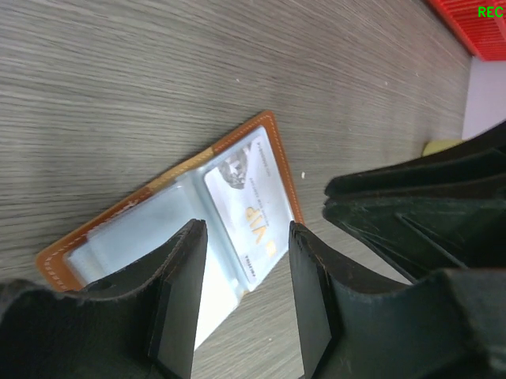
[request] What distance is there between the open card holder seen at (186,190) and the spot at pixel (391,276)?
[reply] About 361 millimeters.
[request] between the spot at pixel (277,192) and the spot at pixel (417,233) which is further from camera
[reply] The spot at pixel (277,192).
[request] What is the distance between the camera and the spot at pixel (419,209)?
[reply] About 149 millimeters.
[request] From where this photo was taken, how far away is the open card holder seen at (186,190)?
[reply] About 167 millimeters.
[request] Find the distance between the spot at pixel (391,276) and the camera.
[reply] About 423 millimeters.
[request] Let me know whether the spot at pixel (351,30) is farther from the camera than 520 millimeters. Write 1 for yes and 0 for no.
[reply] 0
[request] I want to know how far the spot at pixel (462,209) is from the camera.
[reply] About 142 millimeters.
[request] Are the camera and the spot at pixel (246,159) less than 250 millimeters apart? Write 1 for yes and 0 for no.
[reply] 1
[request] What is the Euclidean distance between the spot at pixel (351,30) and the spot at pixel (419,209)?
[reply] About 200 millimeters.
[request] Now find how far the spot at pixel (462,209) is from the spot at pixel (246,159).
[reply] About 116 millimeters.
